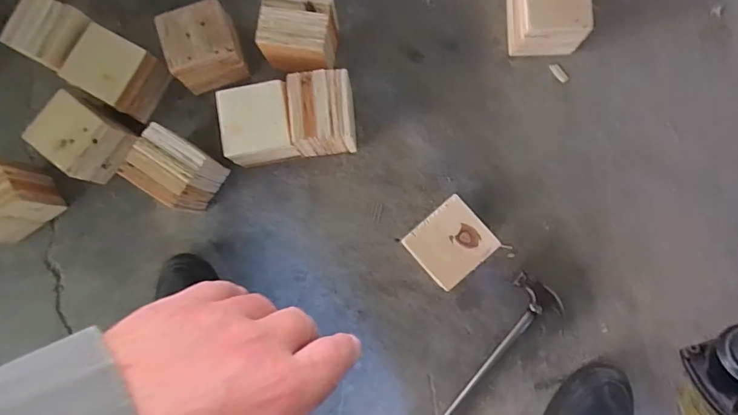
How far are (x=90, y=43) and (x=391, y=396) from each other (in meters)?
0.66

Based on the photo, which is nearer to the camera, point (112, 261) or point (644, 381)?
point (644, 381)

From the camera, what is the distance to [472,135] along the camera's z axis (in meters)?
0.67

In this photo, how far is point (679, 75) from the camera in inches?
26.03

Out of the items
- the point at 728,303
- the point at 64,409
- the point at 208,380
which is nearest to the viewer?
the point at 64,409

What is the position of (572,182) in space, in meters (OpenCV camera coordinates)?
(0.300, -0.036, 0.650)

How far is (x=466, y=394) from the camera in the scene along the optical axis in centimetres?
62.2

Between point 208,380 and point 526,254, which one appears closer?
point 208,380

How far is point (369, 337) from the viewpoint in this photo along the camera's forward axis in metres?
0.63

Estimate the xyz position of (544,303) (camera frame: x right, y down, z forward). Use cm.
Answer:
(24.4, 13.4, 61.6)

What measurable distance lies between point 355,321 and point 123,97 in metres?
0.47

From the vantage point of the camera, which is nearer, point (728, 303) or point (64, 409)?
point (64, 409)

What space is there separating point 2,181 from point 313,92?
0.49m

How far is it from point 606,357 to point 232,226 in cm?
57.6

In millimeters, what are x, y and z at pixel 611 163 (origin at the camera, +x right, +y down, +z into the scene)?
(356, -65, 650)

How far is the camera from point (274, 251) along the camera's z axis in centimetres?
65.9

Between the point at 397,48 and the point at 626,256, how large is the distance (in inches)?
18.11

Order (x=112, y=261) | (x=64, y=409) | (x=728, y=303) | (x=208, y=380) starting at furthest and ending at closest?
(x=112, y=261), (x=728, y=303), (x=208, y=380), (x=64, y=409)

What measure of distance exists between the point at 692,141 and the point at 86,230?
0.94 m

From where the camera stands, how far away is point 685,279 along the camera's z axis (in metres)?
0.62

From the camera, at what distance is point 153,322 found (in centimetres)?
19.7

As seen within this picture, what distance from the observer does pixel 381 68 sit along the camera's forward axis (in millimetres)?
688

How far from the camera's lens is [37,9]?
645mm
